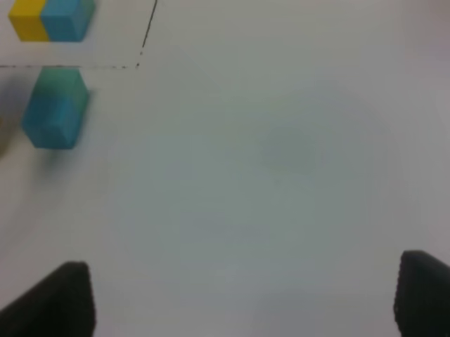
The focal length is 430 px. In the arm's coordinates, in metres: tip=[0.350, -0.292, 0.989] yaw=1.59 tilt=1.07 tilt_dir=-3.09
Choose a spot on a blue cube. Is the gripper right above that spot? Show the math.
Blue cube: pixel (53, 114)
Where the gripper would land: below the picture
Gap right in the picture ≈ -0.173 m
Gap up in the picture ≈ 0.256 m
Picture right, in the arm's axes = (cos(yaw), sin(yaw)) = (cos(1.59), sin(1.59)) = (-0.019, 1.000)
Picture up, in the arm's axes = (-sin(yaw), cos(yaw)) = (-1.000, -0.019)
Move = gap right * picture right + gap up * picture up = -0.173 * (-0.019, 1.000) + 0.256 * (-1.000, -0.019) = (-0.253, -0.178) m
Target = tip + move = (0.350, -0.292) + (-0.253, -0.178) = (0.097, -0.470) m
Distance to move = sqrt((-0.253)^2 + (-0.178)^2) = 0.309 m
Lined up (within 0.02 m)? 0.309 >= 0.02, so no
